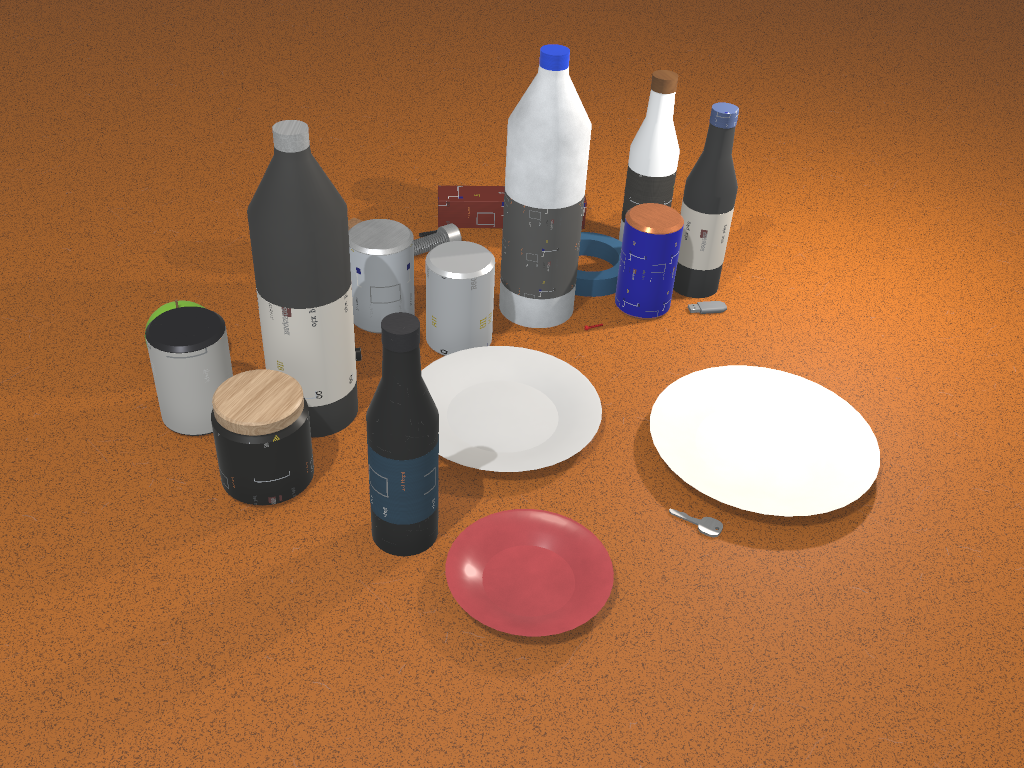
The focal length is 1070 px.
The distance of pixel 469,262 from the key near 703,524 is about 0.368 m.
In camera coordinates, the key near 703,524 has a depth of 0.990 m.
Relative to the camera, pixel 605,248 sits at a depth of 1.344 m.
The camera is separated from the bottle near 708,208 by 1.219 m.
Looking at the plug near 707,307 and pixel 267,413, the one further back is the plug near 707,307.
